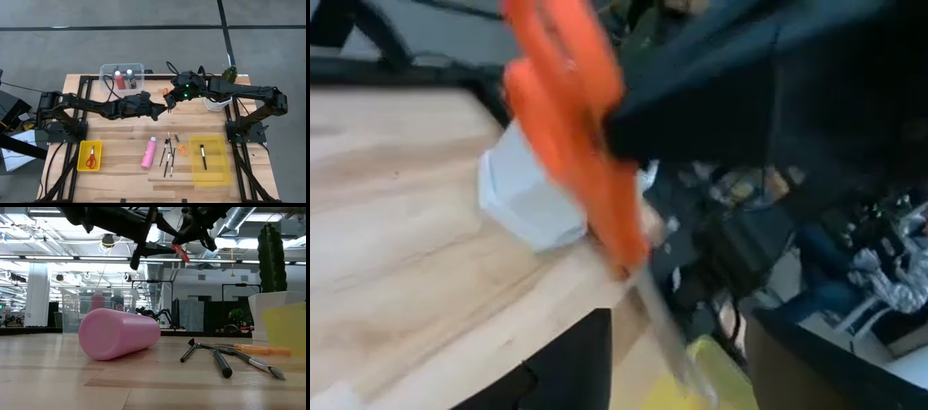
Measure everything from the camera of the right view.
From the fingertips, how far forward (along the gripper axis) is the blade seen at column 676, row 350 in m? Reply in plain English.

Only counting the approach direction, the blade seen at column 676, row 350 is forward of the fingertip plane by 0.36 m.

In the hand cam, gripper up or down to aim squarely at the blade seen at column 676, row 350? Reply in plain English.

Seen from the hand camera, aiming at the blade seen at column 676, row 350 calls for a shift down.

